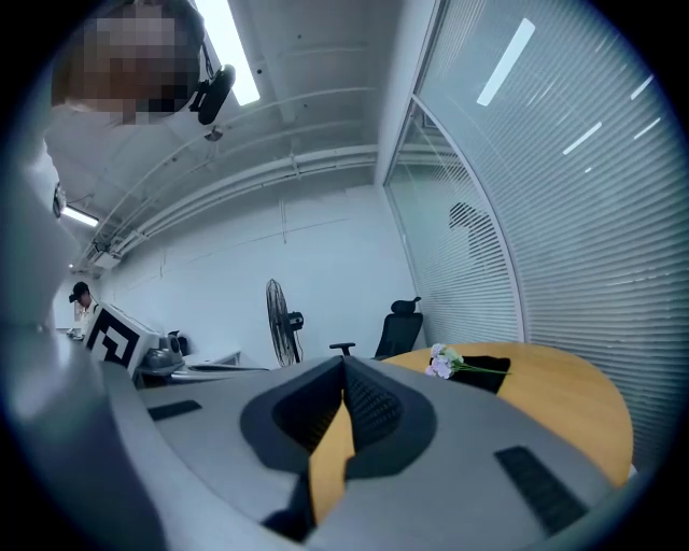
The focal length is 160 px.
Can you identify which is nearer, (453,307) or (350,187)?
(453,307)

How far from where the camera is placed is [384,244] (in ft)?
6.437

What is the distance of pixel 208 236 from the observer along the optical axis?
1.990 meters

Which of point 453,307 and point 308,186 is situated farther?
point 308,186

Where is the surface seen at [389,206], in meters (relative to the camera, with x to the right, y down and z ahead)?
(0.517, -0.804, 1.847)

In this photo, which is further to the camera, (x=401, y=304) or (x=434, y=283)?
(x=401, y=304)

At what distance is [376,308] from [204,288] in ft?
7.784

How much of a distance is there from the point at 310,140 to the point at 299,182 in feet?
2.320

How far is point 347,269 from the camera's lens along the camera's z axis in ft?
6.298

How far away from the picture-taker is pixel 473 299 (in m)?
0.852

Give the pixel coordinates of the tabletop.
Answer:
(559,405)

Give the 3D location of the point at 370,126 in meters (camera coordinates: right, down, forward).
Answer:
(0.312, -1.883, 1.653)

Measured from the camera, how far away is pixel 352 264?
193.1 centimetres

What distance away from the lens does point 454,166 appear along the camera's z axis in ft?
2.476

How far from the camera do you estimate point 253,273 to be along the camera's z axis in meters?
1.909

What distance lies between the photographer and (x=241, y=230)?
201.7cm

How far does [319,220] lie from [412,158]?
1324 mm

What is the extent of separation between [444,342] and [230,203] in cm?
327.5
